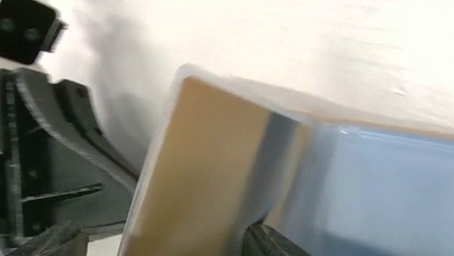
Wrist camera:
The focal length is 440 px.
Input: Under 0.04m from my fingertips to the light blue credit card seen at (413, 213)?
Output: nope
